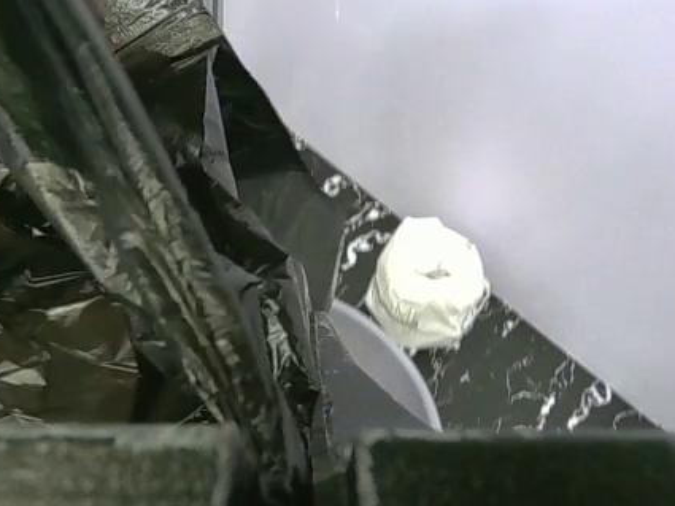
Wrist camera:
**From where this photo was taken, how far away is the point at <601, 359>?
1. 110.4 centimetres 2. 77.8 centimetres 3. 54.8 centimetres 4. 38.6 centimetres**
2

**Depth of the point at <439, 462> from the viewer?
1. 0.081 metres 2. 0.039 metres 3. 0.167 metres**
2

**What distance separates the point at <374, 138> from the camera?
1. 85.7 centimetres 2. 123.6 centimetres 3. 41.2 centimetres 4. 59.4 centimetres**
1

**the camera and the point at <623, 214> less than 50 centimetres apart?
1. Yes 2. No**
2

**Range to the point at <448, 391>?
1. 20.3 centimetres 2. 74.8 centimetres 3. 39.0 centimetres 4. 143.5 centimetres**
2

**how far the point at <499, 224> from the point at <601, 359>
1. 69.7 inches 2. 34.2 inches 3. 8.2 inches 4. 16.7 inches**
3

